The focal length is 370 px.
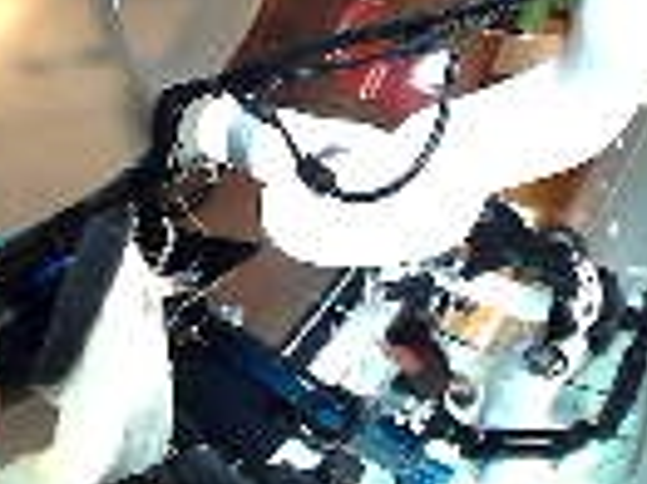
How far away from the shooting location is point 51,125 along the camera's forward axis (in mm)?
285

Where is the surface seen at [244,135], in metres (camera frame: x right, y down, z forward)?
(-0.093, -0.122, 0.429)

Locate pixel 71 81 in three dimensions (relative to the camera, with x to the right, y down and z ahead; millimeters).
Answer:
(-236, -133, 278)

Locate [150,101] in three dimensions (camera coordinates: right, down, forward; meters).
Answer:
(-0.191, -0.146, 0.366)

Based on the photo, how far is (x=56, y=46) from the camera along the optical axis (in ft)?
0.808

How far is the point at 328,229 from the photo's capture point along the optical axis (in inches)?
13.48

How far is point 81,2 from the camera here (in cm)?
24.0

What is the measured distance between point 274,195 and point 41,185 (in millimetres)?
232

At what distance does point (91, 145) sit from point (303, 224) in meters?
0.231

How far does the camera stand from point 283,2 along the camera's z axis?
145.4 cm

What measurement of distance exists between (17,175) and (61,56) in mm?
124

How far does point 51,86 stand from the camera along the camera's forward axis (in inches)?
10.39

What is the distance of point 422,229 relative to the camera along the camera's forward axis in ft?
1.096

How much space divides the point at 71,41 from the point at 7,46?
0.204ft

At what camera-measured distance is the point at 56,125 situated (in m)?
0.290

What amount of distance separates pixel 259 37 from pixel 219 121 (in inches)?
48.47

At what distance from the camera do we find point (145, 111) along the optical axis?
368mm

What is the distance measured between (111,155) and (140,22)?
151 mm
